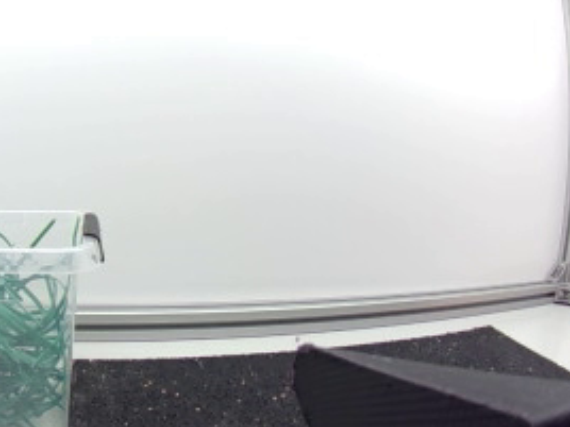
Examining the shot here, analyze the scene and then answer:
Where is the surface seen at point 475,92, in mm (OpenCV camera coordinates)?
(347, -207, 791)

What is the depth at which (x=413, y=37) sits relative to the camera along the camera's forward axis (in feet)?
2.378

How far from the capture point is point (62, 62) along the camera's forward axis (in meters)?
0.530

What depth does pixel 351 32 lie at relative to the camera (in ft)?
2.232

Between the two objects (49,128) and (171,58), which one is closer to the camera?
(49,128)

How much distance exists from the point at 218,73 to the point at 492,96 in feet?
1.683

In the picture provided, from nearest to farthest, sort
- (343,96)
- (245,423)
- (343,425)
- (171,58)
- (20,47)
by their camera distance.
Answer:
1. (343,425)
2. (245,423)
3. (20,47)
4. (171,58)
5. (343,96)

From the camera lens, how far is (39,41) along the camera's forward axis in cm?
51.4

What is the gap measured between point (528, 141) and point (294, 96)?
20.46 inches

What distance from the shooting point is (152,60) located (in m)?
0.575

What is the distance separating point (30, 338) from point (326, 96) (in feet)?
1.698

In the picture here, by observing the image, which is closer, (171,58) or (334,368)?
(334,368)

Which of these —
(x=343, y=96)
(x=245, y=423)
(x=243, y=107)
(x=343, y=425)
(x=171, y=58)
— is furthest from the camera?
(x=343, y=96)

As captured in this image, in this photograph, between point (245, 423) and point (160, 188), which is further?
point (160, 188)

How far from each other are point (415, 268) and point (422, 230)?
63 millimetres

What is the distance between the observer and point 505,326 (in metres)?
0.758

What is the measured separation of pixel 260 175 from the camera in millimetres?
655

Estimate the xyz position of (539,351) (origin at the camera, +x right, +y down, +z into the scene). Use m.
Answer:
(0.402, 0.195, 0.644)

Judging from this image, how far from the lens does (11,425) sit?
0.990 ft

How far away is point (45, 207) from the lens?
54.7 cm

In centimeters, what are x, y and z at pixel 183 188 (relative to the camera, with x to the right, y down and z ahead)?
(-13.1, -3.3, 61.6)

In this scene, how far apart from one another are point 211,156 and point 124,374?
0.997 feet

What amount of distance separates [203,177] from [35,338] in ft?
1.190
